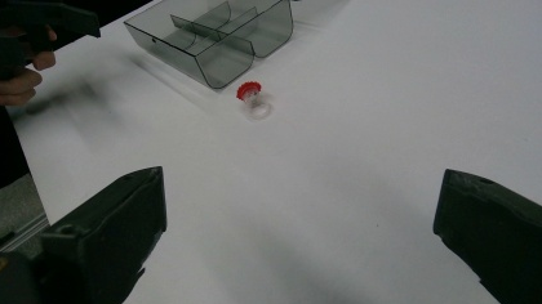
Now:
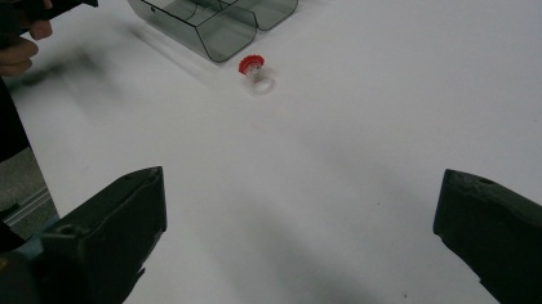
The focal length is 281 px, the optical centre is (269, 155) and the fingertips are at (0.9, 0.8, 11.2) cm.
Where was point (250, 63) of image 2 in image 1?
[248, 89]
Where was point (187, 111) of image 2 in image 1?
[186, 137]
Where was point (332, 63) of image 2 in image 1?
[327, 88]
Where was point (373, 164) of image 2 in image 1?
[371, 184]
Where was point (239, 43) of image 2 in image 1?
[236, 70]
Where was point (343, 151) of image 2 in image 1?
[341, 172]
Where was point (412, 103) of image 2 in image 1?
[407, 124]
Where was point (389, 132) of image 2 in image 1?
[386, 152]
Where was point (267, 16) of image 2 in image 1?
[263, 44]
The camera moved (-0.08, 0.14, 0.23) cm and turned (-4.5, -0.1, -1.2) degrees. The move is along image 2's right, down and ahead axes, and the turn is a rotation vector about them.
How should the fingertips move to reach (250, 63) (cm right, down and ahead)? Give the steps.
In image 1: (248, 89)
Lens distortion: small
With the camera's turn undone = (248, 89) rotated by (4.5, 0.1, 1.2) degrees = (250, 65)
Parallax in y = 65 - 63 = 2 px, too small to triangulate
Depth ~ 23.7 cm
Right of the camera = (x - centre x) * depth / focal length = (250 - 269) * 23.7 / 281 = -1.6 cm
Down from the camera = (y - centre y) * depth / focal length = (63 - 155) * 23.7 / 281 = -7.8 cm
Offset = (right, down, depth) - fingertips = (-1.6, -7.8, 23.7) - (0.9, 0.8, 11.2) = (-2.5, -8.6, 12.5) cm
Between the fingers? no
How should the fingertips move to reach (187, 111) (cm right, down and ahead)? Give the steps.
In image 1: (186, 137)
Lens distortion: small
With the camera's turn undone = (186, 137) rotated by (4.5, 0.1, 1.2) degrees = (186, 113)
Parallax in y = 113 - 111 = 2 px, too small to triangulate
Depth ~ 24.5 cm
Right of the camera = (x - centre x) * depth / focal length = (187 - 269) * 24.5 / 281 = -7.1 cm
Down from the camera = (y - centre y) * depth / focal length = (111 - 155) * 24.5 / 281 = -3.8 cm
Offset = (right, down, depth) - fingertips = (-7.1, -3.8, 24.5) - (0.9, 0.8, 11.2) = (-8.0, -4.6, 13.3) cm
Between the fingers? no
